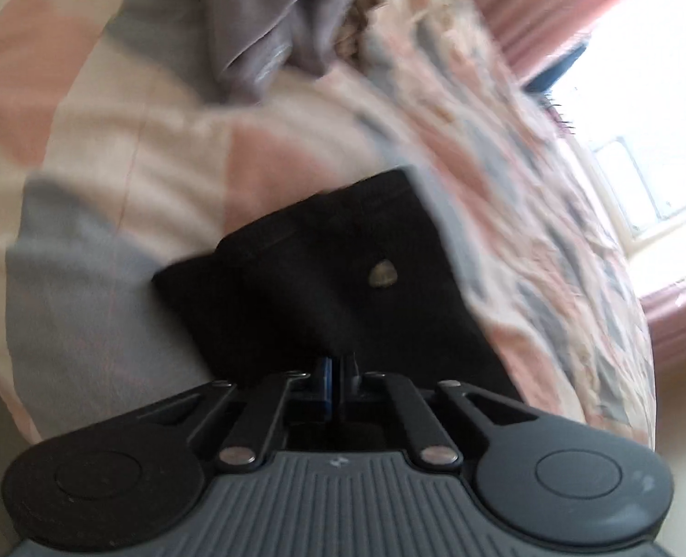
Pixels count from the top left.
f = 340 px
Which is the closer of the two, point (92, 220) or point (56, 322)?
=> Of point (92, 220) and point (56, 322), the one in front from the camera's view is point (56, 322).
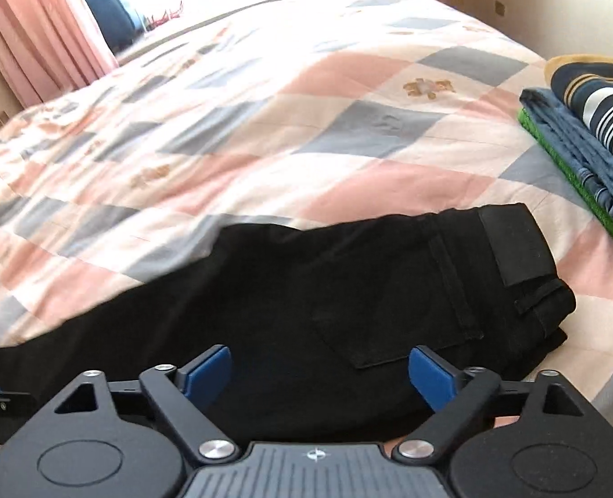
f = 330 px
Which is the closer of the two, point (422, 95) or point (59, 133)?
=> Of point (422, 95) and point (59, 133), the one in front from the camera's view is point (422, 95).
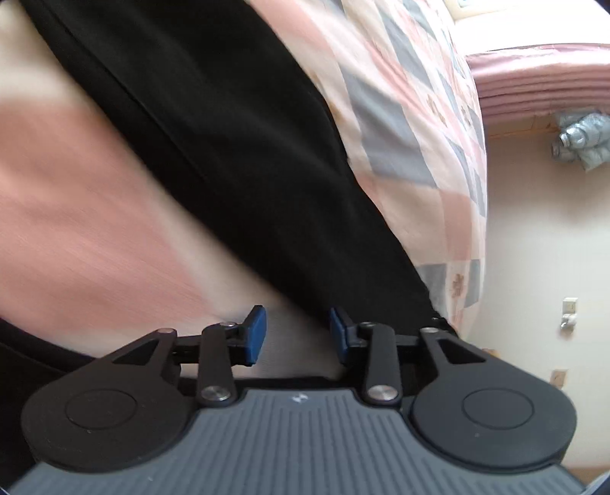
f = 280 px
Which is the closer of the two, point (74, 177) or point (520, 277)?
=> Of point (74, 177) and point (520, 277), the one in front from the camera's view is point (74, 177).
